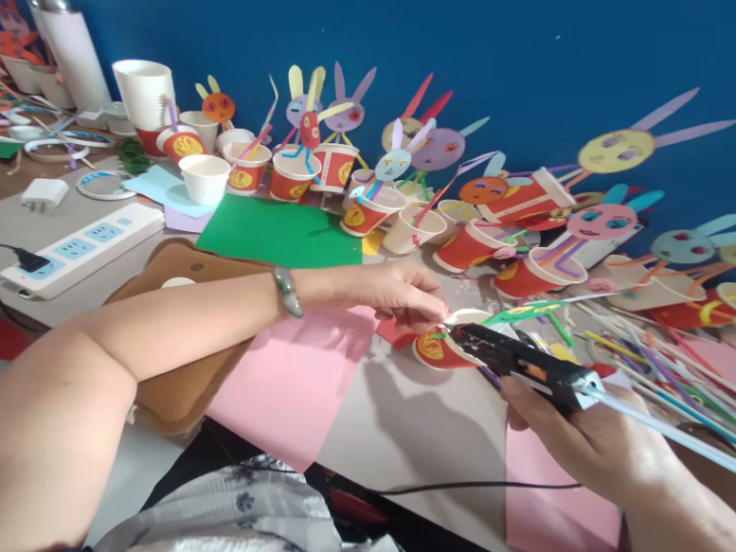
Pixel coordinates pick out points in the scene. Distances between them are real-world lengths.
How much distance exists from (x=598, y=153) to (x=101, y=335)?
564mm

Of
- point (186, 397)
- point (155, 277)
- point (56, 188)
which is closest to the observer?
point (186, 397)

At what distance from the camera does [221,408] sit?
10.23 inches

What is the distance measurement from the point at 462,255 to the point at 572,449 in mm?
305

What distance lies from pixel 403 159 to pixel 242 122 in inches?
11.85

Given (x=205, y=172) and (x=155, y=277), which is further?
(x=205, y=172)

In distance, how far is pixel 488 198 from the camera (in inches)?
18.32

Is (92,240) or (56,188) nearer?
(92,240)

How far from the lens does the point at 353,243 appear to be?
0.472 m

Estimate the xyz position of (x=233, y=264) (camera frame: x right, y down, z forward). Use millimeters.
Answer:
(-141, -16, 294)

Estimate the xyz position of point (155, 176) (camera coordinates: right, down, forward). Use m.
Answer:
(-0.341, -0.218, 0.411)

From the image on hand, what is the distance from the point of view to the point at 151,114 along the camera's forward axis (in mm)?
366

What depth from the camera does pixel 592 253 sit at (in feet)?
1.760

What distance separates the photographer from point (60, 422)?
0.132 meters

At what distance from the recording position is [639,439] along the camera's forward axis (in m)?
0.229

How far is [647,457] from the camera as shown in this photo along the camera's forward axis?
0.227 m

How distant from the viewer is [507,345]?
0.803ft

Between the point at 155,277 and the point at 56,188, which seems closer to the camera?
the point at 155,277

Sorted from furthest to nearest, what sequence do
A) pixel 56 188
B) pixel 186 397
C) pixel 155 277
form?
1. pixel 56 188
2. pixel 155 277
3. pixel 186 397

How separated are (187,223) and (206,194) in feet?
0.234

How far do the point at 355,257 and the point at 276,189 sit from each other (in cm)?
19.1

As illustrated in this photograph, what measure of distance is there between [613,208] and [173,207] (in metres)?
0.565

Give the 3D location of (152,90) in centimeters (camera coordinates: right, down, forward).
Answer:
(-29.0, -34.1, 34.2)
